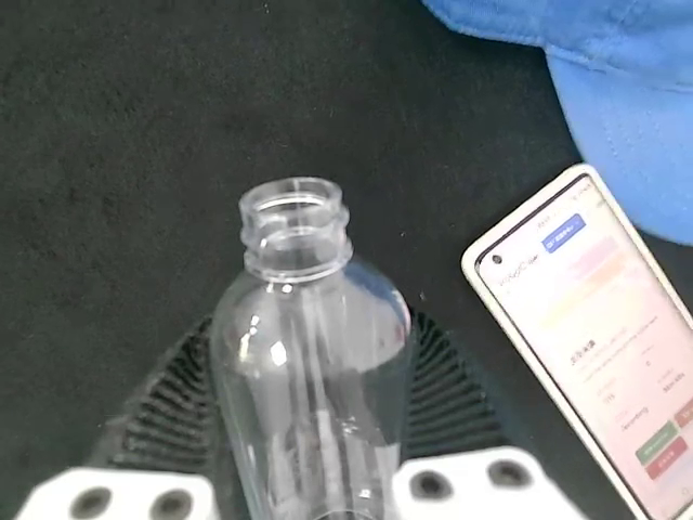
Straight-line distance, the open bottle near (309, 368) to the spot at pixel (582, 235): 0.16 metres.
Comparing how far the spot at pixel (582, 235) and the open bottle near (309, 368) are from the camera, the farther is the spot at pixel (582, 235).
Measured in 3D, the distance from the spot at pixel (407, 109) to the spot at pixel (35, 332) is 0.17 metres.
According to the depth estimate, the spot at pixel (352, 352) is 0.11 metres from the camera.
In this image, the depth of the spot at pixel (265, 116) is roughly 0.19 metres.
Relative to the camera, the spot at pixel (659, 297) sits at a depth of 0.22 metres.
